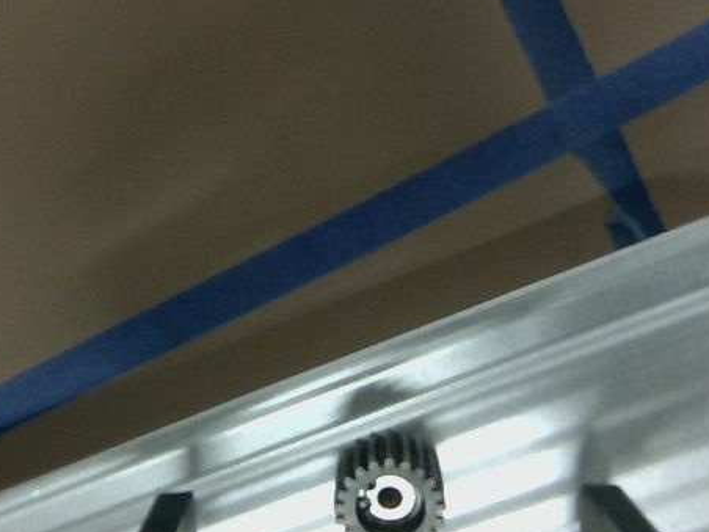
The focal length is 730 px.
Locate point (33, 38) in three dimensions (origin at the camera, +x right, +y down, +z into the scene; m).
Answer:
(-0.064, -0.045, 0.141)

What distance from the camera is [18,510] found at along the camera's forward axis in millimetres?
156

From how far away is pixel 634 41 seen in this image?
135 millimetres

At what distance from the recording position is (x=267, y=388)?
0.489 ft

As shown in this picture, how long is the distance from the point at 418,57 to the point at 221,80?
38 mm

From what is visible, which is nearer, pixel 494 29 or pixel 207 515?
pixel 494 29

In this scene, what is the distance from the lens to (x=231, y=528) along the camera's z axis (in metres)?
0.157

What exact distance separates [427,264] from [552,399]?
1.47 inches

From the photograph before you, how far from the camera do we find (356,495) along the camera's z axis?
140 millimetres

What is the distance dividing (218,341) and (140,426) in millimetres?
26

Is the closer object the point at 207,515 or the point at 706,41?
the point at 706,41

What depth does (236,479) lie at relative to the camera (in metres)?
0.154

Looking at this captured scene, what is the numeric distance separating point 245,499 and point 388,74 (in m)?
0.093

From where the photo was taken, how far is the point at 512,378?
0.147m

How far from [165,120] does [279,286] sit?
0.040 meters

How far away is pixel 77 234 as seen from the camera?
0.484 feet

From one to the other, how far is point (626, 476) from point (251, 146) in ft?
0.332

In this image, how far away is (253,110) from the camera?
0.141 m

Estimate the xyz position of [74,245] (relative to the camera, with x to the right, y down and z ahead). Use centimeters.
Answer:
(-5.8, -0.4, 14.8)

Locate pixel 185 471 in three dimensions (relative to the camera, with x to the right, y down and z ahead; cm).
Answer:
(-3.6, 4.4, 15.4)
